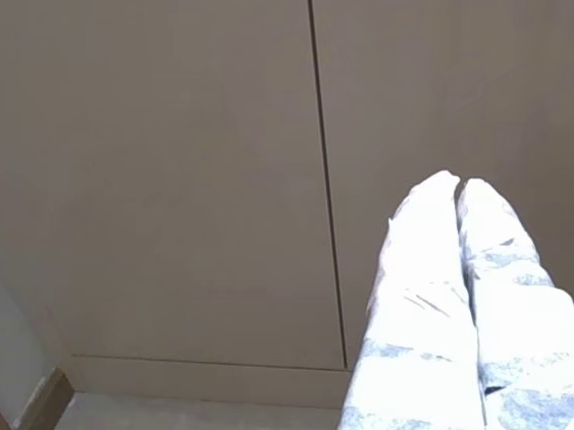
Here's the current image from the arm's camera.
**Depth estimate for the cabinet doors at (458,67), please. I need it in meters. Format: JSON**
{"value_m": 0.693}

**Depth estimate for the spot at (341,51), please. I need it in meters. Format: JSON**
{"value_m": 0.711}

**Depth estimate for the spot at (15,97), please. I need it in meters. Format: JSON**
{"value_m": 0.822}

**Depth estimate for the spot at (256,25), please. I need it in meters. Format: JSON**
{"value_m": 0.711}

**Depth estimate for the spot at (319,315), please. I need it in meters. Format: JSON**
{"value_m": 0.972}

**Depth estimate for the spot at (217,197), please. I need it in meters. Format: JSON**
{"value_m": 0.866}

